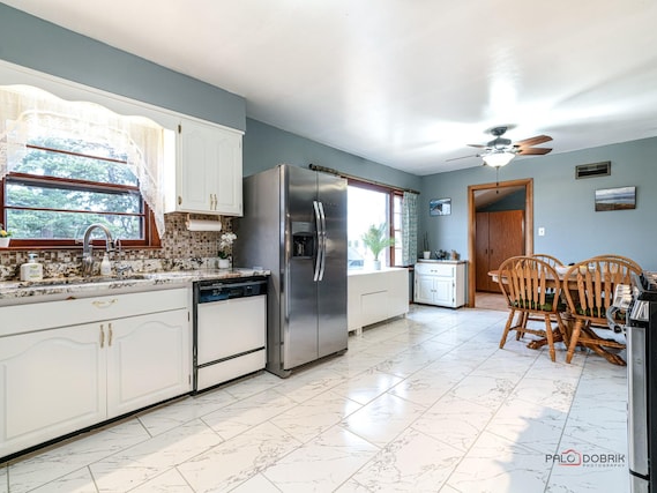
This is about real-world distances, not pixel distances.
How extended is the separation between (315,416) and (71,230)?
2163mm

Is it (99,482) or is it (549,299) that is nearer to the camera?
(99,482)

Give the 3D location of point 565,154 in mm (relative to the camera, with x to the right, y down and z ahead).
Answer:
(3435, -1349, 4967)

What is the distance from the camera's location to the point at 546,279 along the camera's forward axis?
3.36 metres

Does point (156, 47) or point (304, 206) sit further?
point (304, 206)

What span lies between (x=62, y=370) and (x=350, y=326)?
286cm

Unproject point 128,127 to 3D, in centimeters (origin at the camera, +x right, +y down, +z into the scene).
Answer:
(-151, -90, 238)

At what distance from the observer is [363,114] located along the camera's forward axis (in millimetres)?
3426

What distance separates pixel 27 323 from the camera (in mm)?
1590

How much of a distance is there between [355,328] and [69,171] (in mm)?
3210

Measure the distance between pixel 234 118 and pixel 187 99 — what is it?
1.41 feet

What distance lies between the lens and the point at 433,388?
8.45 feet

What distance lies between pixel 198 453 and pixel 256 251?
161 cm

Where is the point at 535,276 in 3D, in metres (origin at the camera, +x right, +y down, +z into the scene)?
(1.98, 0.29, 3.27)

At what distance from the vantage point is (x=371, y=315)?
429 centimetres

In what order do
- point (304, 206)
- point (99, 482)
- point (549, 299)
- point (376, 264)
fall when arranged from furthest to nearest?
point (376, 264) → point (549, 299) → point (304, 206) → point (99, 482)

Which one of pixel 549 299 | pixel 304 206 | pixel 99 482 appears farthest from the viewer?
pixel 549 299

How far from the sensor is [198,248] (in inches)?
116

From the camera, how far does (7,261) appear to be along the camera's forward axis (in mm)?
1935

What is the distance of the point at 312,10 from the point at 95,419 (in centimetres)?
268

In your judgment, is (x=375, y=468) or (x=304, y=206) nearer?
(x=375, y=468)

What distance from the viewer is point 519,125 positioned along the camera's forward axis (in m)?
3.82

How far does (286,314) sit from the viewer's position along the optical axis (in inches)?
108
